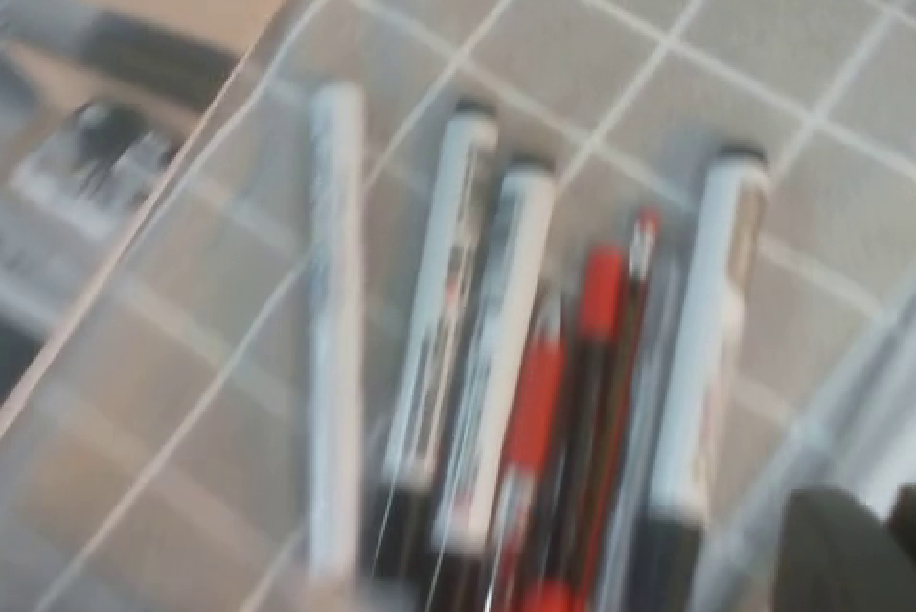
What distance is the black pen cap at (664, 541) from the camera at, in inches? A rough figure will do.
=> About 12 in from the camera.
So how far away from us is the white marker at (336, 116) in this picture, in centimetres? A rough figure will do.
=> Maybe 33 cm.
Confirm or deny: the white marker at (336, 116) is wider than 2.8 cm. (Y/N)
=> N
